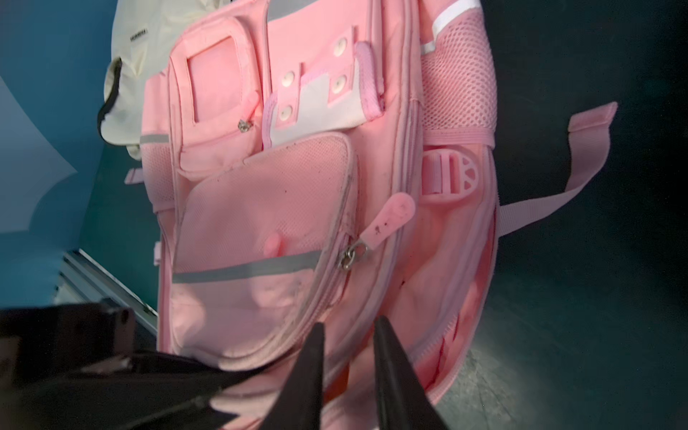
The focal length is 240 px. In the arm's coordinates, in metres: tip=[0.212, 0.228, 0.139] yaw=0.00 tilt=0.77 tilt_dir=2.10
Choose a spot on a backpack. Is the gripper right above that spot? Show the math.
Backpack: pixel (319, 121)
Where the gripper would land: (354, 339)
Gap right in the image ≈ -0.043 m
Gap up in the image ≈ 0.123 m
Image right, in the arm's axes = (cos(yaw), sin(yaw)) = (cos(0.00), sin(0.00)) = (1.000, 0.000)
Image up, in the arm's axes = (-sin(yaw), cos(yaw)) = (0.000, 1.000)
Move = gap right * image right + gap up * image up = -0.043 * (1.000, 0.000) + 0.123 * (0.000, 1.000) = (-0.043, 0.123) m
New position = tip + move = (0.212, 0.228) + (-0.043, 0.123) = (0.169, 0.351) m
Distance to move = sqrt((-0.043)^2 + 0.123^2) = 0.130 m
Lined up (within 0.02 m)? 0.130 >= 0.02, so no
